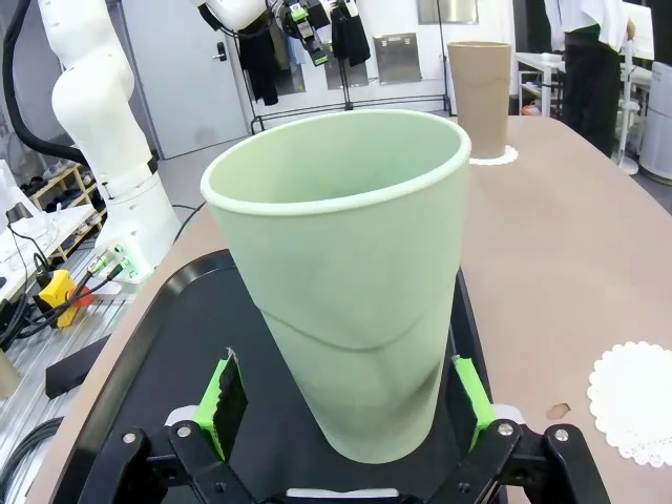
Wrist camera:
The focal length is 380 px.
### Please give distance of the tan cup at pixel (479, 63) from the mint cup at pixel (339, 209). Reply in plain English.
Roughly 427 mm.

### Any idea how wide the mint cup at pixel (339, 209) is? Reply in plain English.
Maybe 70 mm.

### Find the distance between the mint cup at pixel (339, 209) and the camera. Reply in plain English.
Roughly 84 mm.

